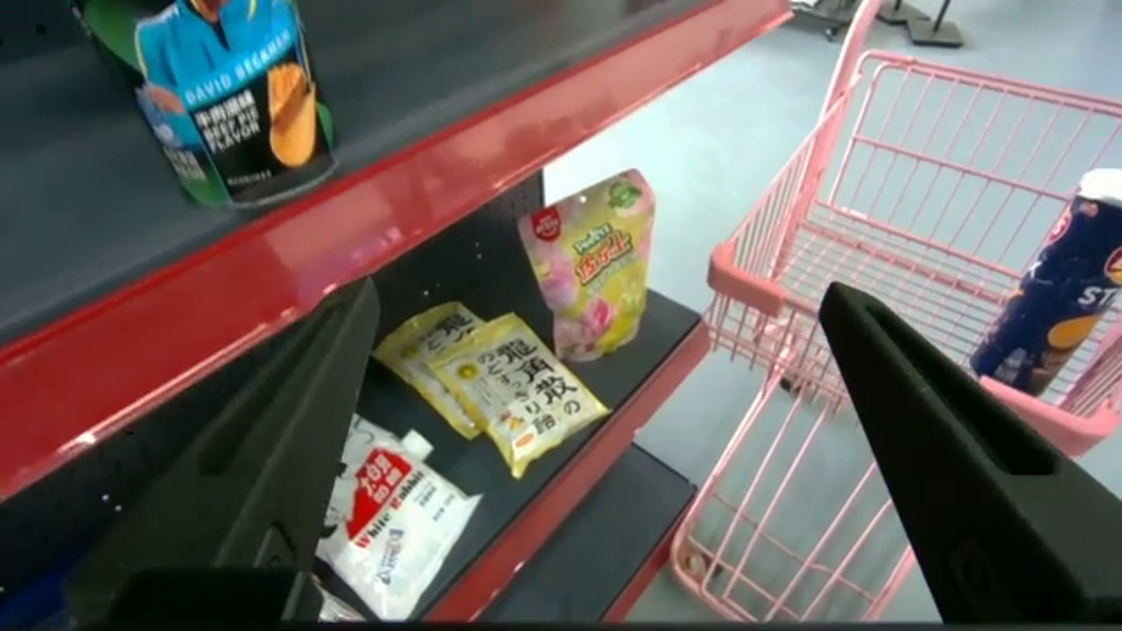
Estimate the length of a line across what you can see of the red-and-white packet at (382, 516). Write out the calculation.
Physical span ≈ 14.6 cm
Edges: (343, 580), (427, 444)
Span in the image = √((427 - 343)² + (580 - 444)²) = 160 px
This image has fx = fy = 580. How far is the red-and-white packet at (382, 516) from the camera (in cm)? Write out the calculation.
Depth = focal length · physical span / span in the image = 580 · 14.6 / 160 = 52.9 cm
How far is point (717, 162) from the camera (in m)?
1.98
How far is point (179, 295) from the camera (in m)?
0.21
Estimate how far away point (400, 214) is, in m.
0.26
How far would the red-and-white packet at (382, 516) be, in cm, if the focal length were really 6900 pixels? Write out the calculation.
Depth = focal length · physical span / span in the image = 6900 · 14.6 / 160 = 629.6 cm
